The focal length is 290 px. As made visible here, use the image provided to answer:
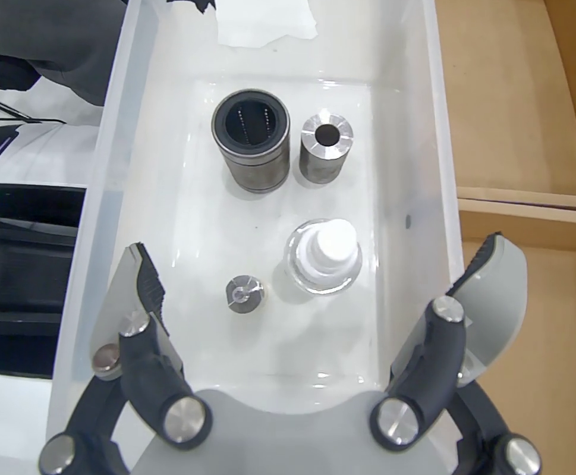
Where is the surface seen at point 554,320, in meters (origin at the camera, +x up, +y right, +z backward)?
(-0.071, 0.223, -0.217)

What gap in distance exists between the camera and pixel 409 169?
187 millimetres

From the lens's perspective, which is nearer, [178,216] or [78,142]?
[178,216]

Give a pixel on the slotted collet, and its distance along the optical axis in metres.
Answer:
[324, 147], 0.198 metres

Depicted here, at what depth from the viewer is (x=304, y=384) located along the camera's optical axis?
22.1cm

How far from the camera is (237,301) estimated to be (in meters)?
0.180

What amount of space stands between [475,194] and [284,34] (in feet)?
0.619

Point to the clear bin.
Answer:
(441, 119)

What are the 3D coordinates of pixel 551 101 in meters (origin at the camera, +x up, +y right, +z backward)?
(0.137, 0.266, -0.250)

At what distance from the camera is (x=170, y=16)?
20.3cm

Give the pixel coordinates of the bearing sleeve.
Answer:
(252, 140)

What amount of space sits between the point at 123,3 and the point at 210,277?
0.469 metres

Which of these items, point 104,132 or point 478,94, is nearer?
point 104,132

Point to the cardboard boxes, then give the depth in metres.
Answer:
(551,338), 0.215 metres

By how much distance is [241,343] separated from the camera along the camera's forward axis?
22.7 centimetres

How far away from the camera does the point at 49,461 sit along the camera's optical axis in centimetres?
6.5

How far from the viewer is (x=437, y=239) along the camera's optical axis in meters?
0.150

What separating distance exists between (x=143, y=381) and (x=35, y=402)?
0.547 meters

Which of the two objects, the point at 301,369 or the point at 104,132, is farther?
the point at 301,369

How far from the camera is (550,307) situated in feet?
0.717

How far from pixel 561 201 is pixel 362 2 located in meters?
0.195
